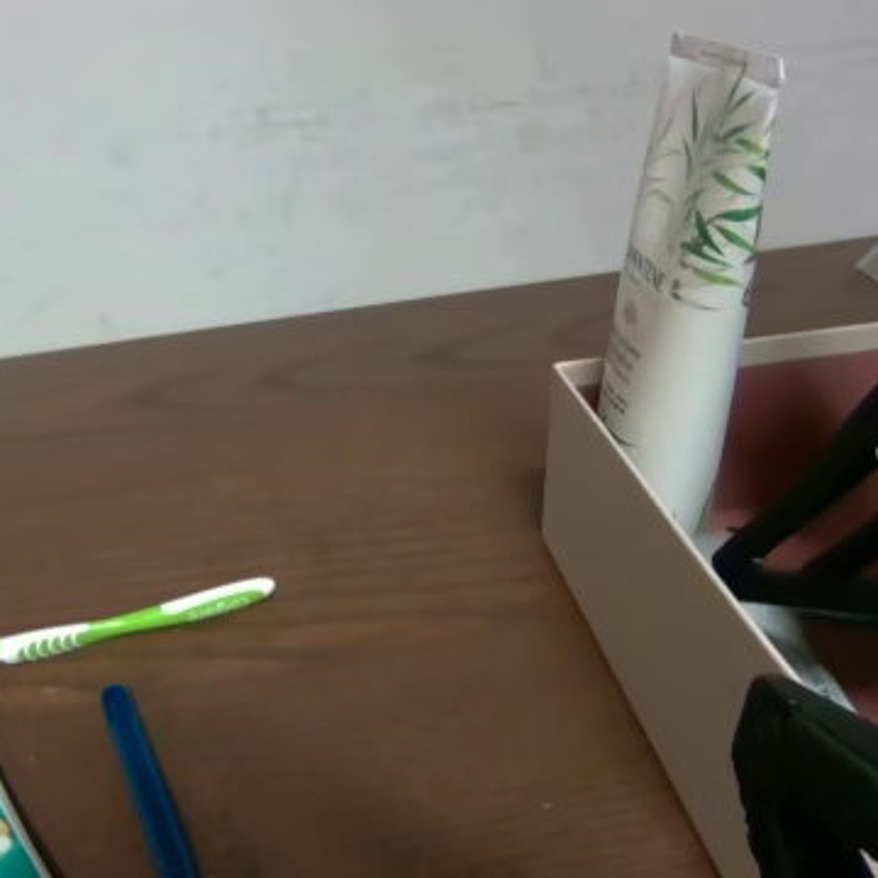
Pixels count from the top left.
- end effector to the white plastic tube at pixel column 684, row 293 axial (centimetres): 17.6
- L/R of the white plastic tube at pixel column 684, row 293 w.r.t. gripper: right
